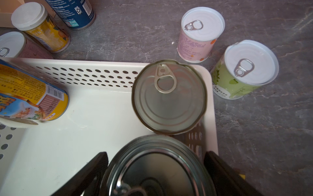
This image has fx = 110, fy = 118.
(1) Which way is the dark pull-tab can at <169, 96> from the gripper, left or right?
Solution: right
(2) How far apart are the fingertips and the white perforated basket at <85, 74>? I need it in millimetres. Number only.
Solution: 170
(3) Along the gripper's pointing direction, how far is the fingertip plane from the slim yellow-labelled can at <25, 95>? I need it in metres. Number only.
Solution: 0.081
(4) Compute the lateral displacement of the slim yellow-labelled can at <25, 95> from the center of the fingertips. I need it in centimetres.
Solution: 19.2 left
